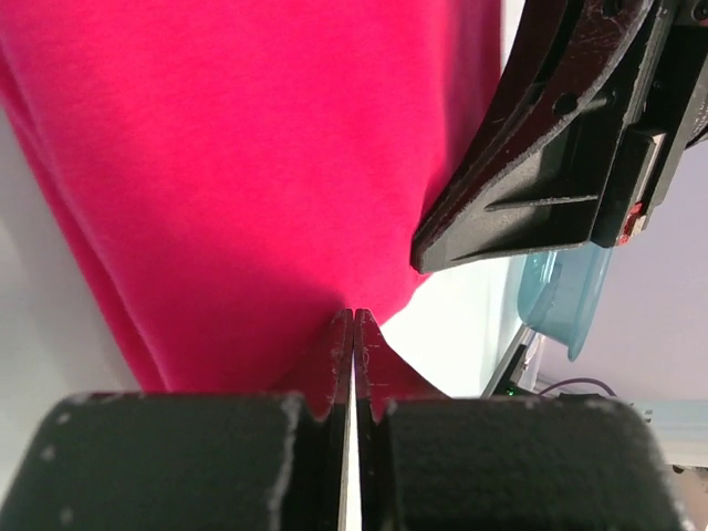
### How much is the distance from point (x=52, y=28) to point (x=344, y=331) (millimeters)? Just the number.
90

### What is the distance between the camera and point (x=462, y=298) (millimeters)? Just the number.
352

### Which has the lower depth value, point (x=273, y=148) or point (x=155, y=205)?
point (x=155, y=205)

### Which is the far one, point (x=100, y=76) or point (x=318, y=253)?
point (x=318, y=253)

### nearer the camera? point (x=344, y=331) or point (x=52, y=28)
point (x=52, y=28)

